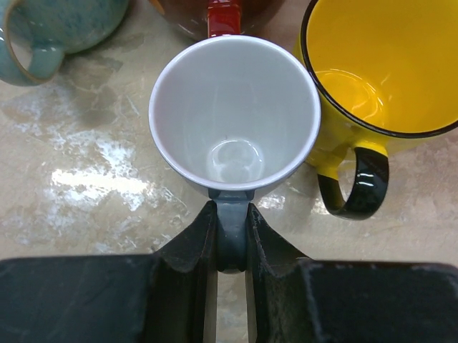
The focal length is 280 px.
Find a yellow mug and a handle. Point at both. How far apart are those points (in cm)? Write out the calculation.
Yellow mug: pixel (381, 58), depth ≈ 17.2 cm
Handle: pixel (223, 17), depth ≈ 13.7 cm
Difference in the image plane ≈ 9.6 cm
Depth difference = 17.2 - 13.7 = 3.5 cm
Total distance = sqrt(difference in the image plane^2 + depth difference^2) = sqrt(9.6^2 + 3.5^2) = 10.2 cm
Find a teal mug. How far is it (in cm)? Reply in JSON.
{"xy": [56, 28], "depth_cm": 16.9}
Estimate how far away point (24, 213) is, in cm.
18.8
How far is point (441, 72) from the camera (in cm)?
14.3
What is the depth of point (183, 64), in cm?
12.0
